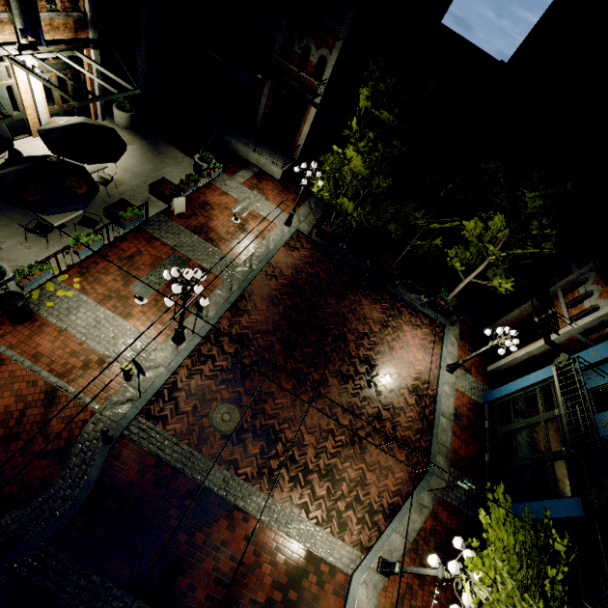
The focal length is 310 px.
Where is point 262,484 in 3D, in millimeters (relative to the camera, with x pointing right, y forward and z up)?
(-1230, 9238, -5412)

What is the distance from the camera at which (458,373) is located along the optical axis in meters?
15.0

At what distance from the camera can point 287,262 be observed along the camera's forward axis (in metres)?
15.1

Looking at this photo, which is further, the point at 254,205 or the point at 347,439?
the point at 254,205

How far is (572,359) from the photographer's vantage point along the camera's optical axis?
10.3 m

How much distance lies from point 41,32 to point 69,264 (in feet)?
26.5

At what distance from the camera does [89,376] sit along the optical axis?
29.7ft

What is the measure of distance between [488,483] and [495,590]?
5.07 feet

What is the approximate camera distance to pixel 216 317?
11.7m

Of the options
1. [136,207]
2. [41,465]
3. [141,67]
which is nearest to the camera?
[41,465]

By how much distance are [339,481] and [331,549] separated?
180cm

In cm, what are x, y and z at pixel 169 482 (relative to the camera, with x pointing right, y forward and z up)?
(-368, 842, -485)

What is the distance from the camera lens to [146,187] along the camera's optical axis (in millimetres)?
14206

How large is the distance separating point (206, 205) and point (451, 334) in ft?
46.8

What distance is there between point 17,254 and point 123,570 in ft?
32.7

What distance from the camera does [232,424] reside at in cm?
988

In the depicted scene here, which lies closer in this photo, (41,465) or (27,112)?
(41,465)

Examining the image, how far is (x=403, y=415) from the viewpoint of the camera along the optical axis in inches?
495

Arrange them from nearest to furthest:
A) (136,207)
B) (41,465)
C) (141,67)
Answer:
(41,465), (136,207), (141,67)

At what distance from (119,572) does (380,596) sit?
6.90 m

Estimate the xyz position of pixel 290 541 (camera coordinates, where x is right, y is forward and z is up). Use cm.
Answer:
(-37, 868, -669)

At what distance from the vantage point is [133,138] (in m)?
15.9

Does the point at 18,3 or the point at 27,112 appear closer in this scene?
the point at 18,3
